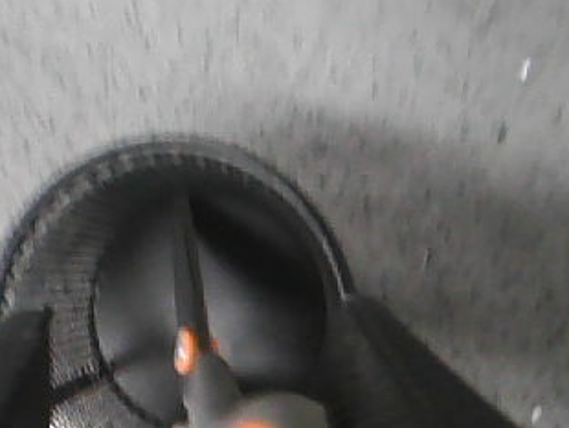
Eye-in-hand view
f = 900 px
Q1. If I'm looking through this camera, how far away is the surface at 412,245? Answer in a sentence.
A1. The surface at 412,245 lies at roughly 30.6 centimeters from the camera.

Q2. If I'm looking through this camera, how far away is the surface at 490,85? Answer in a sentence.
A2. The surface at 490,85 lies at roughly 31.0 centimeters from the camera.

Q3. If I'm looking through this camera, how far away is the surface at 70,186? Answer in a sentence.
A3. The surface at 70,186 lies at roughly 21.7 centimeters from the camera.

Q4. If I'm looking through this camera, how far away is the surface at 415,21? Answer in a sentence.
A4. The surface at 415,21 lies at roughly 31.2 centimeters from the camera.

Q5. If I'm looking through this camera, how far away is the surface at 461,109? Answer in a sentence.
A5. The surface at 461,109 lies at roughly 30.9 centimeters from the camera.

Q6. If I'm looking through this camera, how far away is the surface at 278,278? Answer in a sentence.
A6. The surface at 278,278 lies at roughly 30.0 centimeters from the camera.

